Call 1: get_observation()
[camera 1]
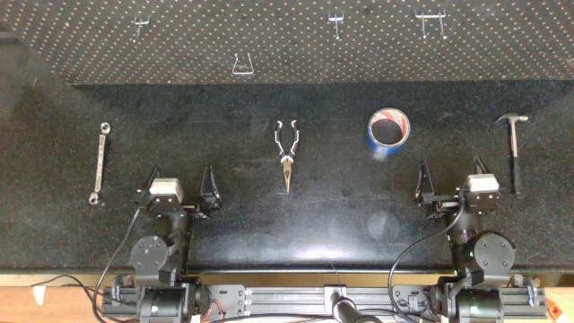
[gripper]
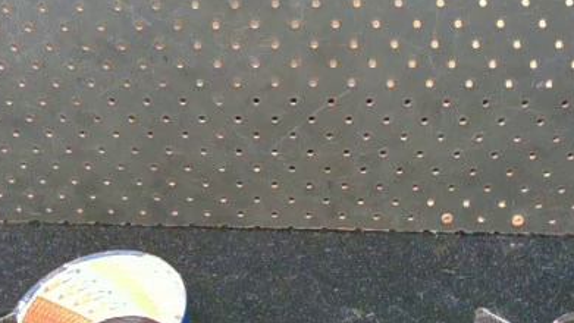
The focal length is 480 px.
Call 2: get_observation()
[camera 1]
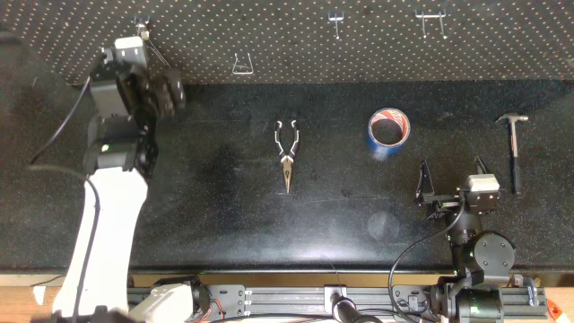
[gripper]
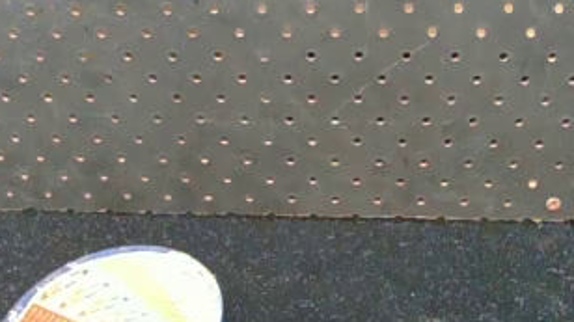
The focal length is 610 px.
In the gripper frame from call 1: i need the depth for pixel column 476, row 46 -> 12.3 in
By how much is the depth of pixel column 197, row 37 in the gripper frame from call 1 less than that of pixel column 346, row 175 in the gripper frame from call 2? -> 1.9 in
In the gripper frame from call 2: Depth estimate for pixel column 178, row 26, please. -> 12.9 in
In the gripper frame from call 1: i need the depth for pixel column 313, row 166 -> 13.7 in
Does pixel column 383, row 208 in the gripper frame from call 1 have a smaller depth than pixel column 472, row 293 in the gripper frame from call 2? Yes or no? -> No
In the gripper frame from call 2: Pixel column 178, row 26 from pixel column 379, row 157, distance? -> 5.3 in
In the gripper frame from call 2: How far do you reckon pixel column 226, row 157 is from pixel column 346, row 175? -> 2.8 in
